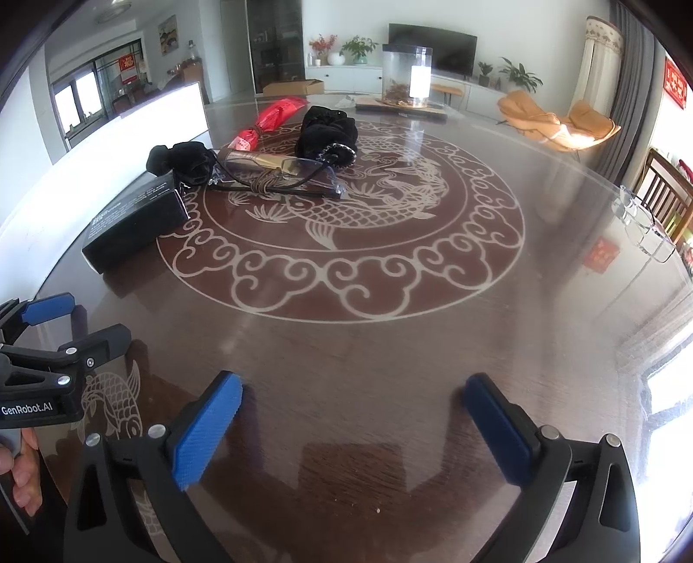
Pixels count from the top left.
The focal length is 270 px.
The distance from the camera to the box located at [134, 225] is 156 millimetres.
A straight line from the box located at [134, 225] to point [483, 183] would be 321 millimetres long.
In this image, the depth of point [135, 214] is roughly 151 millimetres.
